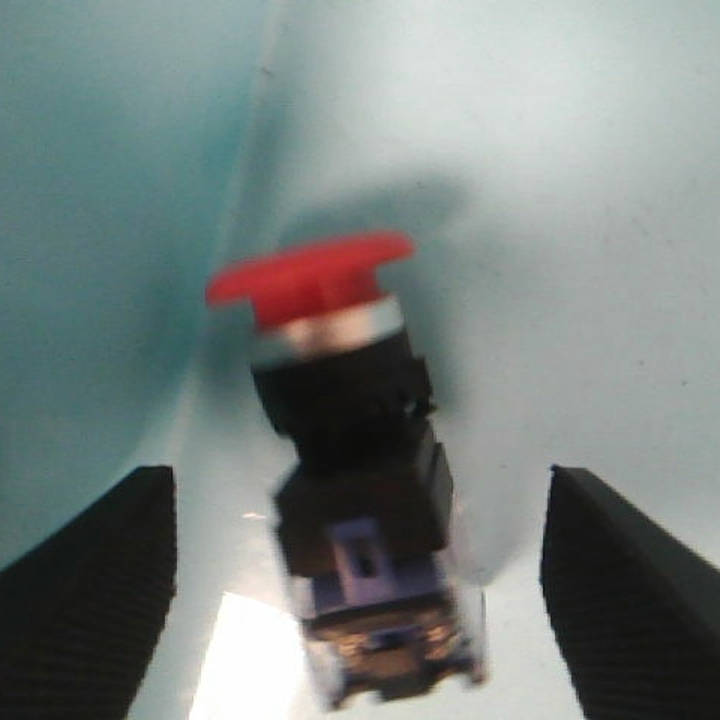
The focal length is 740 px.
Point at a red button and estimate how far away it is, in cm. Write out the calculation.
Pixel: (326, 276)
Endpoints: (302, 244), (320, 312)
Span in pixels = sqrt((320 - 302)**2 + (312 - 244)**2) = 70 px
True span ~ 1.2 cm
Distance from the camera = focal length * true span / span in pixels = 740 * 1.2 / 70 = 12.7 cm
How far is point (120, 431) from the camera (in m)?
0.151
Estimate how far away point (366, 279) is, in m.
0.138
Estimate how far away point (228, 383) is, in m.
0.176
